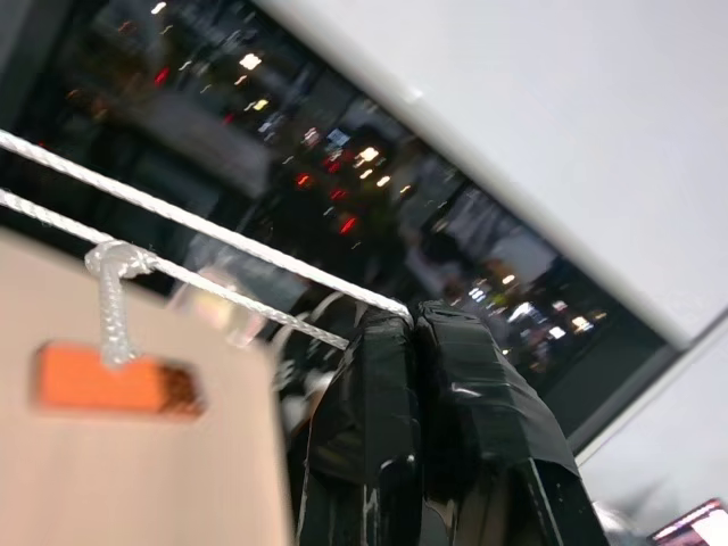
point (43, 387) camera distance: 41.3 cm
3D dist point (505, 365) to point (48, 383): 47.9 cm
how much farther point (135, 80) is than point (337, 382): 79.9 cm
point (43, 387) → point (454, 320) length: 46.5 cm
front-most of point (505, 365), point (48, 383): Point (505, 365)
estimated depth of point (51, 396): 41.0 cm
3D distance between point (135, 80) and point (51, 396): 69.4 cm
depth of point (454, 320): 8.0 cm
